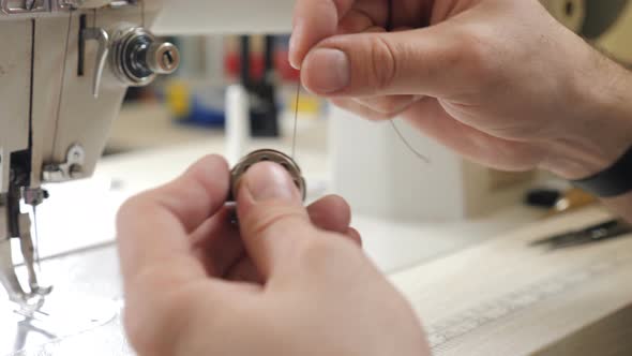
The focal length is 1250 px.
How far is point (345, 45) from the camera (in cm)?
39.2
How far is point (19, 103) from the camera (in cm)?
43.5
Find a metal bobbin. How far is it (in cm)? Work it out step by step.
Location: (267, 158)
Edges: (232, 168), (300, 169)
Size in the image = √((300 - 232)² + (169 - 168)²) = 68 px
True size ≈ 2.1 cm
Depth = focal length · true size / size in the image = 1250 · 2.1 / 68 = 38.6 cm
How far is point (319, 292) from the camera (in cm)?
31.1
